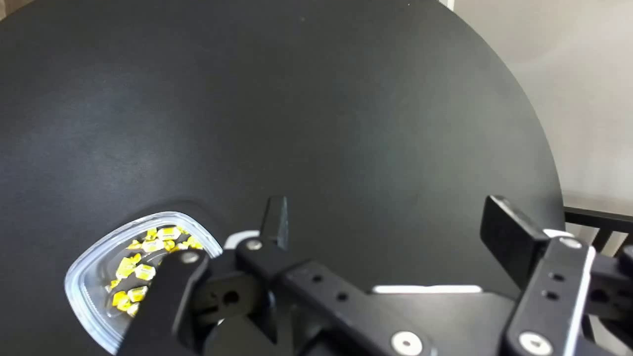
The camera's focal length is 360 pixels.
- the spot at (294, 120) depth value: 20.3 inches.
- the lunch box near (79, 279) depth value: 16.8 inches.
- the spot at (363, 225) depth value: 22.3 inches.
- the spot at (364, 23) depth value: 20.6 inches.
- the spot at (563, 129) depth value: 34.1 inches.
